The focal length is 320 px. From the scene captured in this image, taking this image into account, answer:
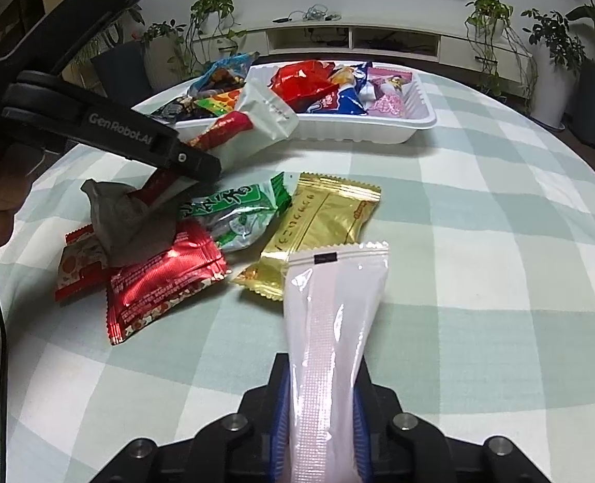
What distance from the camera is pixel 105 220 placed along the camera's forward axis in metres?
0.162

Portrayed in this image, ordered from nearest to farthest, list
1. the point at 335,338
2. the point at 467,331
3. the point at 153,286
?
the point at 335,338, the point at 467,331, the point at 153,286

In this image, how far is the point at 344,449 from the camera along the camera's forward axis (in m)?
0.074

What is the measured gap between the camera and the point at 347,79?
0.287 m

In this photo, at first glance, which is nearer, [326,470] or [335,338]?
[326,470]

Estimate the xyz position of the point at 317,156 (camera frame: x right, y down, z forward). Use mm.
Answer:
(16, -69, 250)

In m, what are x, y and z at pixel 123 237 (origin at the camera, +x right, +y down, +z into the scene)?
(-0.103, -0.005, 0.168)

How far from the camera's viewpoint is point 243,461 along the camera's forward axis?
59 mm

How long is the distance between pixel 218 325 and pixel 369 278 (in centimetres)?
8.0

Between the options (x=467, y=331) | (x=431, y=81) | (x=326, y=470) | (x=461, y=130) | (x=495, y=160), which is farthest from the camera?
(x=431, y=81)

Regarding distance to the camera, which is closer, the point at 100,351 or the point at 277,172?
the point at 100,351

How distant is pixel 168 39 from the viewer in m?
1.756

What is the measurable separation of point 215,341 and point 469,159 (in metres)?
0.242

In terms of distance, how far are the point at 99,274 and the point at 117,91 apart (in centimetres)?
260.0

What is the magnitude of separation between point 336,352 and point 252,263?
9.0 cm

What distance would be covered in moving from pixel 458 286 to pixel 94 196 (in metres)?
0.214

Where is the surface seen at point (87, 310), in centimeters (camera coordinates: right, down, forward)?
(-13.0, 3.7, 16.0)

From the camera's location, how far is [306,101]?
0.913ft

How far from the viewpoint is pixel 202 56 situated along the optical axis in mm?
1819

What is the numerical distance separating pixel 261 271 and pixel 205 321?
0.038 m

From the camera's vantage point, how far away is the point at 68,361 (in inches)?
5.31

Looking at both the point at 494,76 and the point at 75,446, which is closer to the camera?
the point at 75,446

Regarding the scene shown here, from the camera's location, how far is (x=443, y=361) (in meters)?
0.120
